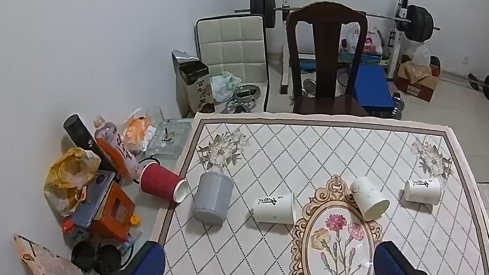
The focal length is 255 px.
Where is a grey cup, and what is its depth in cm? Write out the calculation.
Pixel: (213, 198)
Edge pixels: (203, 224), (222, 171)
Size in pixels = √((222 - 203)² + (224 - 171)²) = 56 px
Real size ≈ 13.0 cm
Depth = focal length · real size / size in pixels = 255 · 13.0 / 56 = 59.2 cm
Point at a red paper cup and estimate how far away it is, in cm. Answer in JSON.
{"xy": [161, 183], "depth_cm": 59.3}
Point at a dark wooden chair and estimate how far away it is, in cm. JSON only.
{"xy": [326, 61], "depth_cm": 122.7}
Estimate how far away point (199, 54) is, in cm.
138.1
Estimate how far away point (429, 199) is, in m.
0.542
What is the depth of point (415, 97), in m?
1.986
